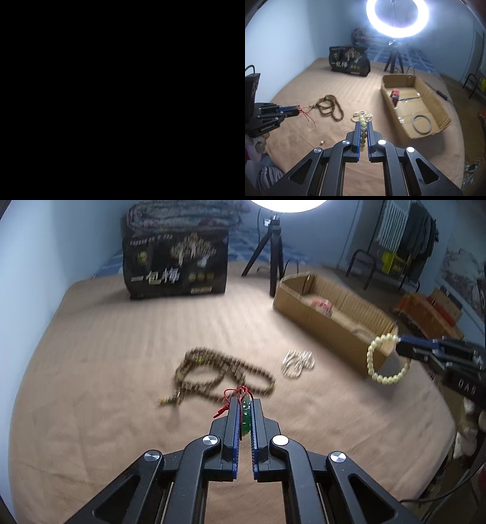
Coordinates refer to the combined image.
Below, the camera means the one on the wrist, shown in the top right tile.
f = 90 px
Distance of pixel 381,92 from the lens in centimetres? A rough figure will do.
36 cm.
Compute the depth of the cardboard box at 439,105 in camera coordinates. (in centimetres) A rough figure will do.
23 cm.
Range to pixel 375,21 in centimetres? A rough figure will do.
29 cm.
